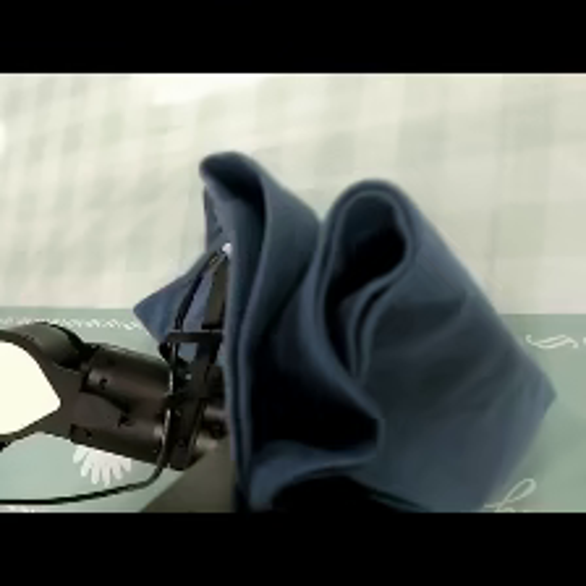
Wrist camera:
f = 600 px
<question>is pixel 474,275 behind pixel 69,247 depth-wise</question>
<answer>no</answer>
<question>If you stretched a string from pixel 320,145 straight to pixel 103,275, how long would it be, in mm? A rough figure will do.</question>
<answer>294 millimeters</answer>
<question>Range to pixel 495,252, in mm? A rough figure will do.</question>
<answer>427 millimeters</answer>
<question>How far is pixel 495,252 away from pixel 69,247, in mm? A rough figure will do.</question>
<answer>497 millimeters</answer>
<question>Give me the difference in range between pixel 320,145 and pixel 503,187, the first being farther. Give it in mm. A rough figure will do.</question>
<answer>98 millimeters</answer>
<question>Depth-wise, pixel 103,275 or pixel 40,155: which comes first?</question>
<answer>pixel 103,275</answer>
